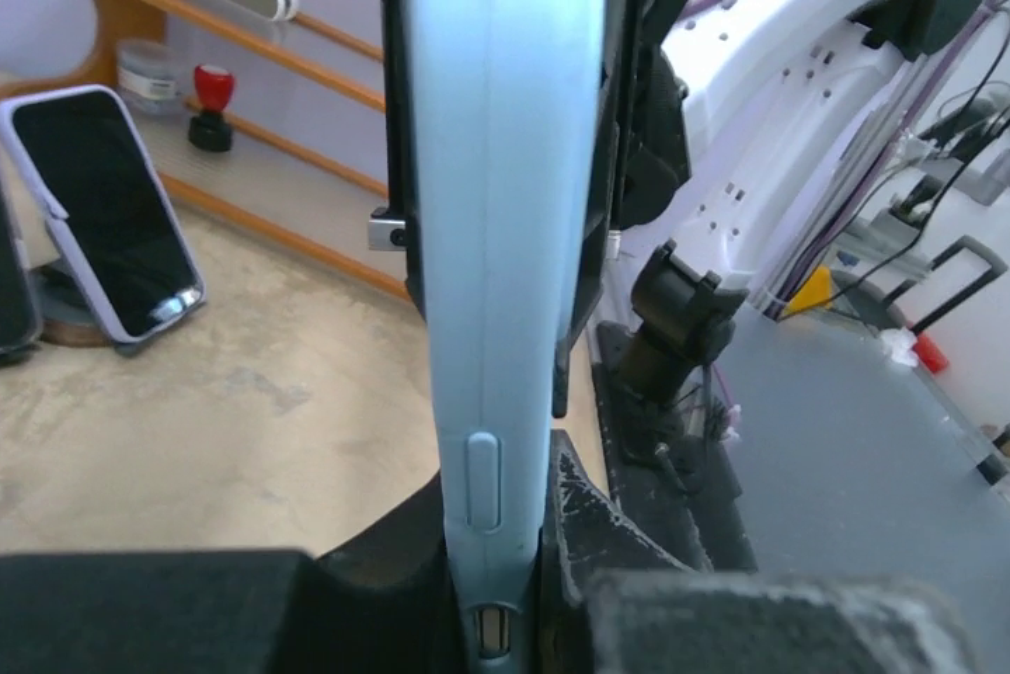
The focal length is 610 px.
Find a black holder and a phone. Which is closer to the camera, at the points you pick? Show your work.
Black holder: at (209, 132), depth ≈ 60.1 cm
Phone: at (69, 134), depth ≈ 34.6 cm
Compare the depths: 34.6 < 60.1
Closer: phone
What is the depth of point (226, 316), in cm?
46.0
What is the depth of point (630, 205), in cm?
29.1
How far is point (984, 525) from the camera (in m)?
0.632
